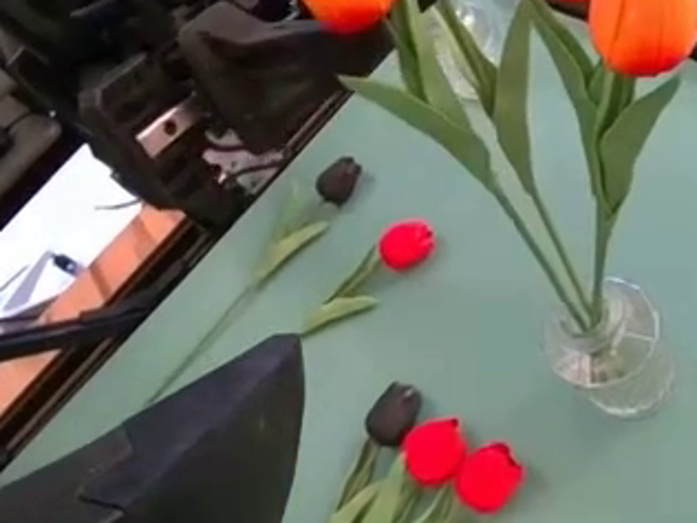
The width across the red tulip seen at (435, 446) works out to 4.2 centimeters.
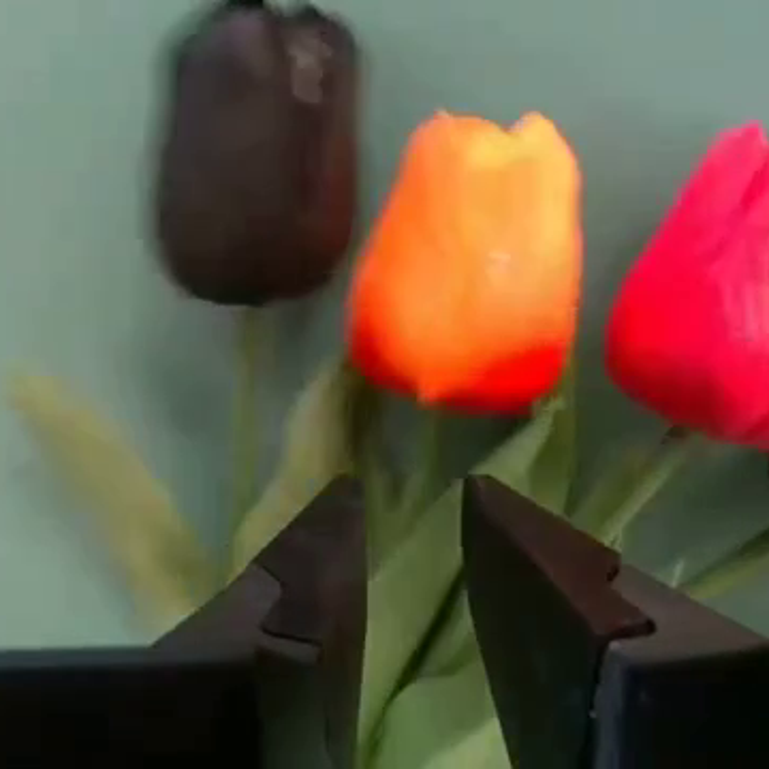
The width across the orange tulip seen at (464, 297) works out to 2.9 centimeters.
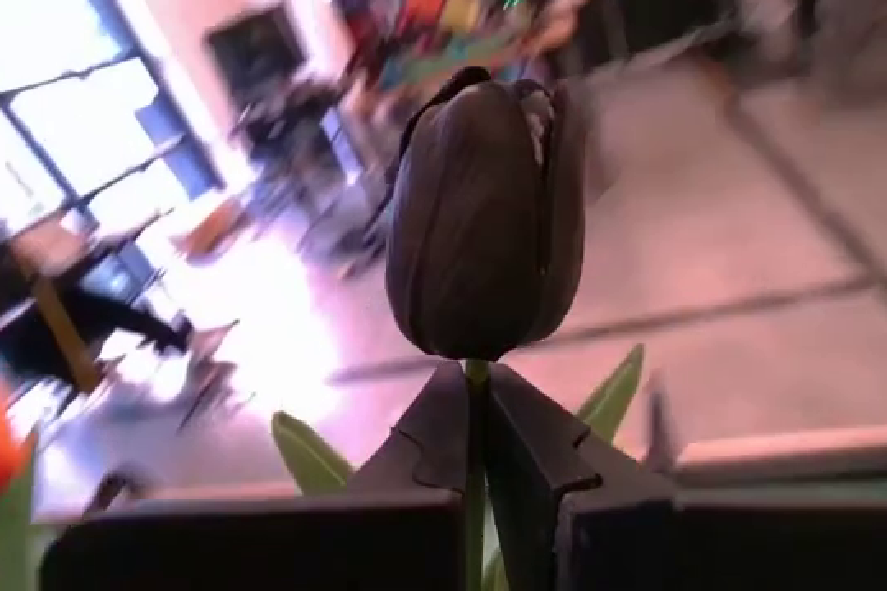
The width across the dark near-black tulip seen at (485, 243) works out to 3.3 centimeters.
